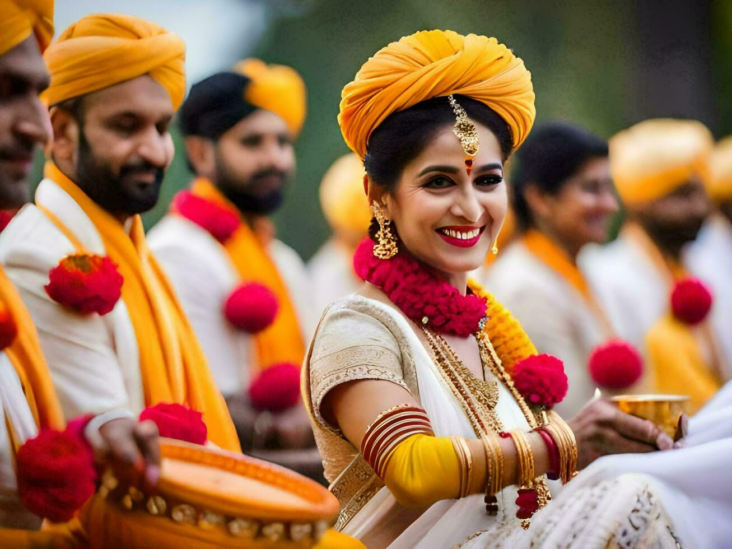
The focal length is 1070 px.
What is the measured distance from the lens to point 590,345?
4973 millimetres

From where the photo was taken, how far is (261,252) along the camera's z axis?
4708 millimetres

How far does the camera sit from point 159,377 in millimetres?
2623

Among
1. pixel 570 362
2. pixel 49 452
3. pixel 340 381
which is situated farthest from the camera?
pixel 570 362

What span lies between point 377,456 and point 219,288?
6.87 ft

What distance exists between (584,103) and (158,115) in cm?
473

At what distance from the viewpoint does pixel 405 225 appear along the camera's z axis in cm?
265

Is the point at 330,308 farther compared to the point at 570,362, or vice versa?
the point at 570,362

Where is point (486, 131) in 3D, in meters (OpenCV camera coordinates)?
(0.30, -0.35, 2.64)

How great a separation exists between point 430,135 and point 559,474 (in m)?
0.85

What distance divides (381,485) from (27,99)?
1.17 metres

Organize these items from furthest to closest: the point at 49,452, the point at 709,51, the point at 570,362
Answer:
the point at 709,51 → the point at 570,362 → the point at 49,452

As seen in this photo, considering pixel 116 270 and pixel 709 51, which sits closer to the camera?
pixel 116 270

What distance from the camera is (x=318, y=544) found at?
196 cm

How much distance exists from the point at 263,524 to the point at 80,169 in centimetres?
125

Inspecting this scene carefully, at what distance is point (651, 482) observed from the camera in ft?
7.17

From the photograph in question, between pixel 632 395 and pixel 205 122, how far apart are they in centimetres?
268

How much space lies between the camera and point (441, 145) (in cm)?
258

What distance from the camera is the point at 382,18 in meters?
6.25

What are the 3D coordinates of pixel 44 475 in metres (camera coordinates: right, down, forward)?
(-0.59, 0.37, 1.97)

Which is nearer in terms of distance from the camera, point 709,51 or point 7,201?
point 7,201

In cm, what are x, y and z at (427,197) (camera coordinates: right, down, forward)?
(15, -19, 260)

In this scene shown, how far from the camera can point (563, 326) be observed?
4894 millimetres
